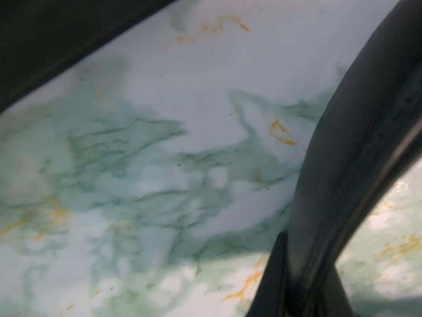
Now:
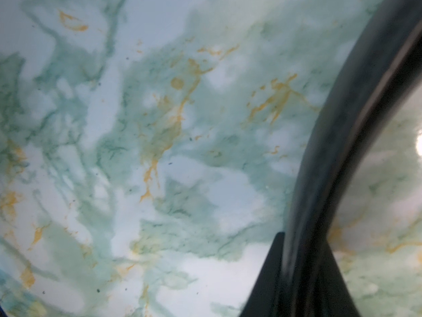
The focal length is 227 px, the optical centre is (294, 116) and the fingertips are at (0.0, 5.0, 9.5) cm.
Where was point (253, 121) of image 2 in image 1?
[382, 256]
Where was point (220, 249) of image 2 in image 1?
out of view
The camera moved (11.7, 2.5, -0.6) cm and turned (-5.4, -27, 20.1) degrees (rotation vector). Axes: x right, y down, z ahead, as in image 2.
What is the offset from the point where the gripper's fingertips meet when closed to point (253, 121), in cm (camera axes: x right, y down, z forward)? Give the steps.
Same point in image 1: (382, 256)
Lens distortion: small
With the camera's turn undone = (382, 256) rotated by (5.4, 27, -20.1) degrees = (601, 208)
Disparity in x = 601 - 253 = 348 px
Pixels from centre = 601 - 294 = 307 px
Depth = (focal length · move right - pixels from centre · move ahead) / disparity = (227 · 11.7 - 307 · (-0.6)) / 348 = (2655.9 - (-184.2)) / 348 = 2840.1 / 348 = 8.2 cm
Right of the camera = (x - centre x) · depth / focal length = (253 - 294) · 8.2 / 227 = -1.5 cm
Down from the camera = (y - centre y) · depth / focal length = (121 - 116) · 8.2 / 227 = 0.2 cm
From the fingertips = (right, down, depth) - fingertips = (-1.5, 0.2, 8.2) - (0.0, 5.0, 9.5) = (-1.5, -4.8, -1.3) cm
Between the fingers? no
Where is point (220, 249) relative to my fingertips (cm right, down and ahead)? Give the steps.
Same point in image 1: out of view, so can't triangulate
Depth ≈ 10.9 cm
Right of the camera ≈ -3.6 cm
Down from the camera ≈ 6.0 cm
From the fingertips = (right, down, depth) - fingertips = (-3.6, 6.0, 10.9) - (0.0, 5.0, 9.5) = (-3.6, 1.0, 1.4) cm
Between the fingers? maybe
